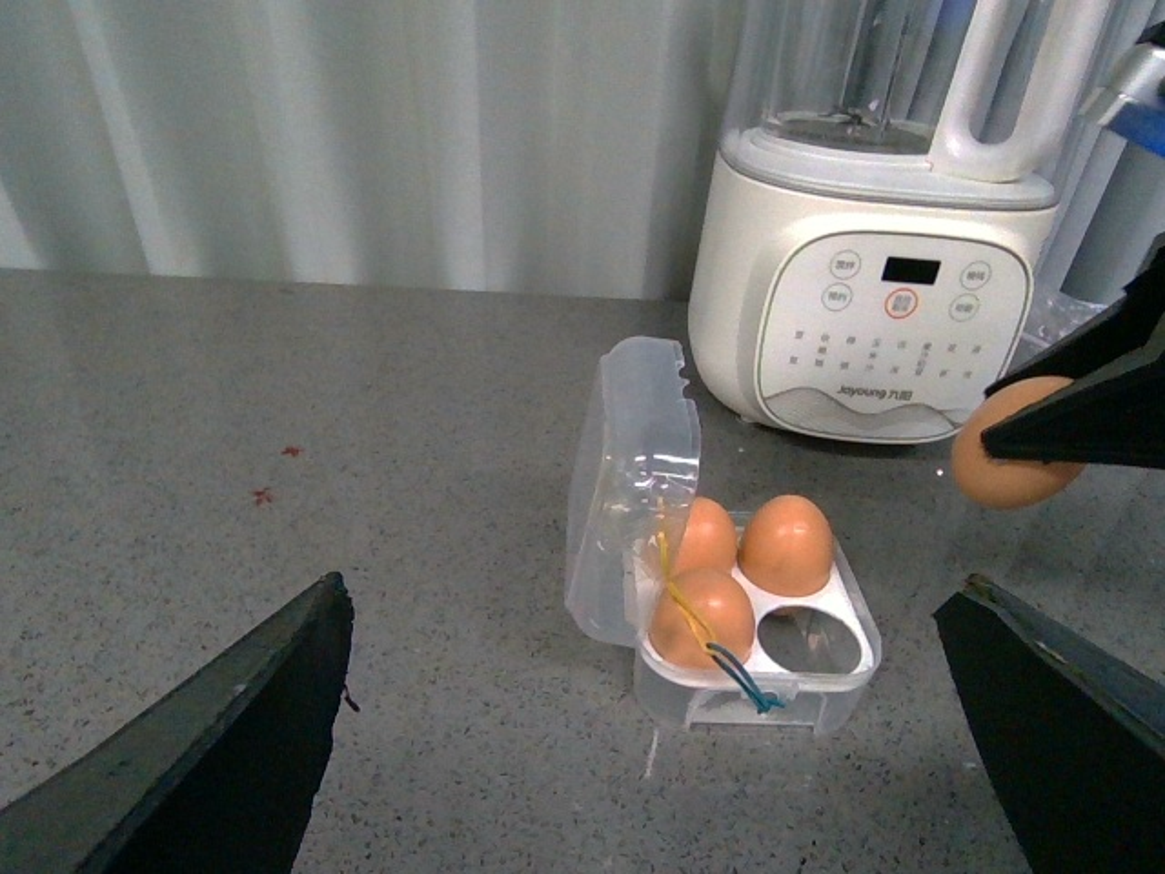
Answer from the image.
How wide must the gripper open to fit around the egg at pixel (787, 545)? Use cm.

about 3.9 centimetres

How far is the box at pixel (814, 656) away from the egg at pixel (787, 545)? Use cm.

about 4.6 centimetres

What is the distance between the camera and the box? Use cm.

about 29.4 centimetres

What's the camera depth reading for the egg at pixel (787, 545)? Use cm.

about 31.0 centimetres

